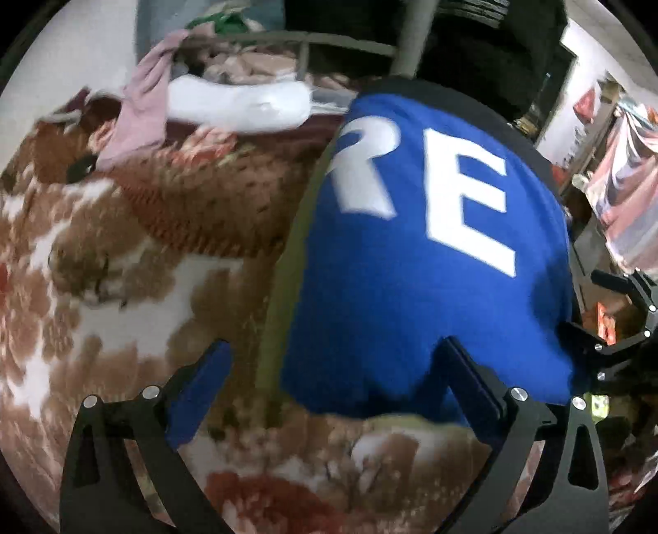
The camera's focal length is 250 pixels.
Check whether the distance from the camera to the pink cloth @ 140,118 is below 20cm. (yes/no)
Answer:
no
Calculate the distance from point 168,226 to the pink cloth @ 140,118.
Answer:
around 33.2cm
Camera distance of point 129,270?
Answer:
around 19.0cm
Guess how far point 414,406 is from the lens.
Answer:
around 9.4cm
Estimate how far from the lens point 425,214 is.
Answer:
around 11.7cm
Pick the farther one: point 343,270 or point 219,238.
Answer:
point 219,238
